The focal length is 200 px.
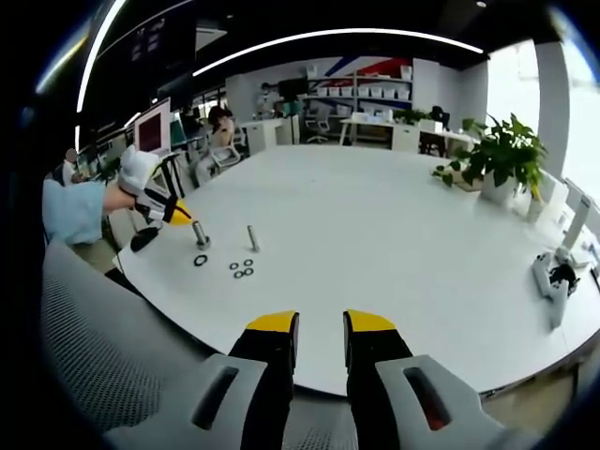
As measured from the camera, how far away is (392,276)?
324 mm

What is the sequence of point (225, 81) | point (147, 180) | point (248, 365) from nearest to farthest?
point (248, 365)
point (147, 180)
point (225, 81)

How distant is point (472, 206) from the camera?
1.665ft

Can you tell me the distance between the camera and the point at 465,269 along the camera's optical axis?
12.17 inches

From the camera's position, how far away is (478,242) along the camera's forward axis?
1.207 feet

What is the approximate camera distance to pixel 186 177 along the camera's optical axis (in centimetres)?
207.3

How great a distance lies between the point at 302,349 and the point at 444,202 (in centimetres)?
58.4

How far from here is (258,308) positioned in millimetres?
283

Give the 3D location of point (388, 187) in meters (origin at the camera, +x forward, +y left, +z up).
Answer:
(0.622, -0.247, 0.119)

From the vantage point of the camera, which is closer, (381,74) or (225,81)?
(381,74)

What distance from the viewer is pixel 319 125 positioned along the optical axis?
15.213ft

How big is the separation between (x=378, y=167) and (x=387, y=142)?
13.276 feet

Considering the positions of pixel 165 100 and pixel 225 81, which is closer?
pixel 165 100

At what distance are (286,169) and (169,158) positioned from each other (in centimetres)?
51.1

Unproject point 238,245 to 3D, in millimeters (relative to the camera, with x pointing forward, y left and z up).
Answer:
(419, 169, -48)

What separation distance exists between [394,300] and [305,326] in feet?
0.474

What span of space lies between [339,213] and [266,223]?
0.187 m

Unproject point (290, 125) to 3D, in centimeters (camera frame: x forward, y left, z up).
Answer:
(379.4, 50.9, 207.5)

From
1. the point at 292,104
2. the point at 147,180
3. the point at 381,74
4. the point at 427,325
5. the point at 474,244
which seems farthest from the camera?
the point at 381,74

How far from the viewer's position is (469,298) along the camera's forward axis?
253mm

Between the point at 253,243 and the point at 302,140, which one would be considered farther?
the point at 302,140

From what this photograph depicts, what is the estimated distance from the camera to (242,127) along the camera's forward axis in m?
3.363

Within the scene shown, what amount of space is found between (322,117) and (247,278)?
17.420 feet
